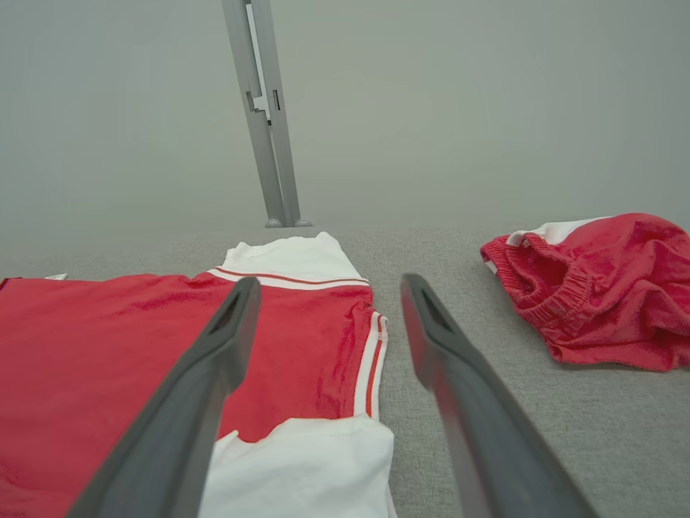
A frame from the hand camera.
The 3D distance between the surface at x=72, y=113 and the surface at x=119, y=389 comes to 28.0 inches.
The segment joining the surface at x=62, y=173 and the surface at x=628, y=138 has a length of 44.9 inches.
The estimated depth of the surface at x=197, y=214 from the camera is 31.0 inches.
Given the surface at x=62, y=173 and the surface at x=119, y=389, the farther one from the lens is the surface at x=62, y=173.
